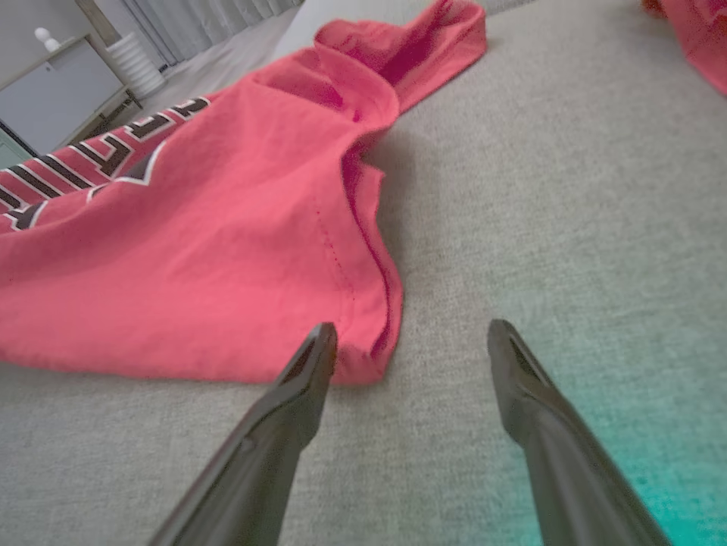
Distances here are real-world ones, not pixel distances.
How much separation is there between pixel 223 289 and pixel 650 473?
0.152 m

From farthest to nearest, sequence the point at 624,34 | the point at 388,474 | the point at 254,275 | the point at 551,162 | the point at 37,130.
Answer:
1. the point at 37,130
2. the point at 624,34
3. the point at 254,275
4. the point at 551,162
5. the point at 388,474

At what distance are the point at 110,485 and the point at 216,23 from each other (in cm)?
399.2

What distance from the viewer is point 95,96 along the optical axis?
244.2cm

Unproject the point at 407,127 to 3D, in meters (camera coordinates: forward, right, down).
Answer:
(0.192, 0.022, -0.073)

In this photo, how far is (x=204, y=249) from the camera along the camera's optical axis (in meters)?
0.175

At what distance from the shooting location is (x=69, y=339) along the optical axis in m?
0.167

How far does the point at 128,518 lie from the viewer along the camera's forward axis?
0.378 feet

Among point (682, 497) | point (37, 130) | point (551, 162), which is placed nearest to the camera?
point (682, 497)

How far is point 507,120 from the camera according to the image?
0.531 ft

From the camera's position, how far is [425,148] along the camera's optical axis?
17.1 cm

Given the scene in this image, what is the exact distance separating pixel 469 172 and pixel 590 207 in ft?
0.163

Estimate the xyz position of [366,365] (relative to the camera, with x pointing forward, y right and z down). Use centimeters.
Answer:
(10.8, 0.1, 2.7)

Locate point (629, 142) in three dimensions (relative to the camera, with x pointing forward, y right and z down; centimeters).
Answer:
(12.5, 9.5, -4.7)

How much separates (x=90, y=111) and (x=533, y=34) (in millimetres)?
2857

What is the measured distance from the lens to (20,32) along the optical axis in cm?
245.0

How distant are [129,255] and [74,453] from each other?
0.313ft

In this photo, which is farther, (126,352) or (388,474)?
(126,352)

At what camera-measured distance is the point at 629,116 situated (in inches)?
5.28

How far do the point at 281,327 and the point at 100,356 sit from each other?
0.083 metres

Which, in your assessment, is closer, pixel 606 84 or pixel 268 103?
pixel 606 84

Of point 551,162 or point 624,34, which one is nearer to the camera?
point 551,162

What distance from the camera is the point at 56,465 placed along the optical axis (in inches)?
5.62
